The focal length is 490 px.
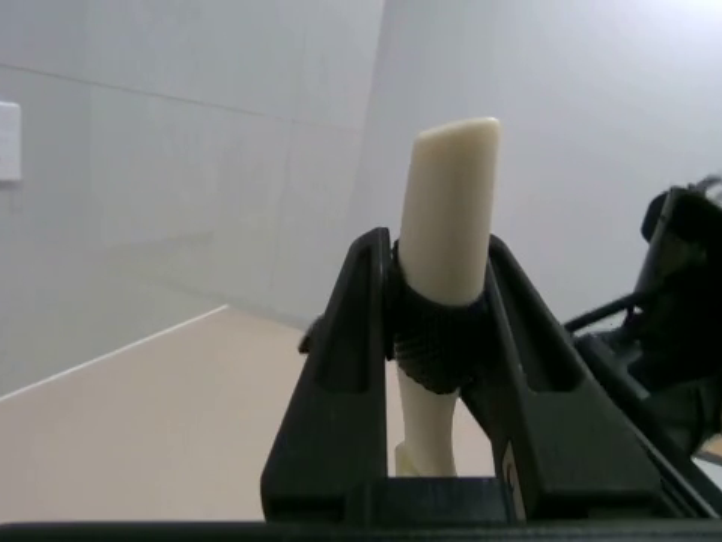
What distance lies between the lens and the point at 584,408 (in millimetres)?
67

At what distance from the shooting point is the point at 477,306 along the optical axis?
3.35 inches

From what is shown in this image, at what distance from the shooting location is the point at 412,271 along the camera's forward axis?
0.281 feet

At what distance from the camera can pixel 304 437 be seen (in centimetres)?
6.5

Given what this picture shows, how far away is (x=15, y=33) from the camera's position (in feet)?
1.39

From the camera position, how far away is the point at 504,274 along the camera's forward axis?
0.09m

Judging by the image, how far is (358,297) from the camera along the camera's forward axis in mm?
92
